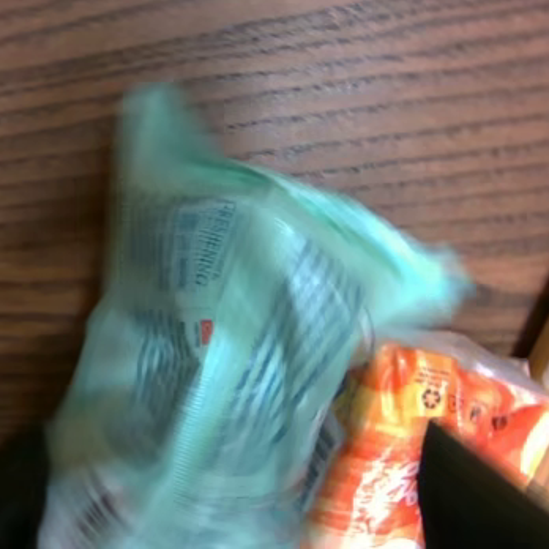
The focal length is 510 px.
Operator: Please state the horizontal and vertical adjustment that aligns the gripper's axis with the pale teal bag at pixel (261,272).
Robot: right: 0.008 metres; up: 0.024 metres
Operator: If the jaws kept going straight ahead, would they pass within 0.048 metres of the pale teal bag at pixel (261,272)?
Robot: yes
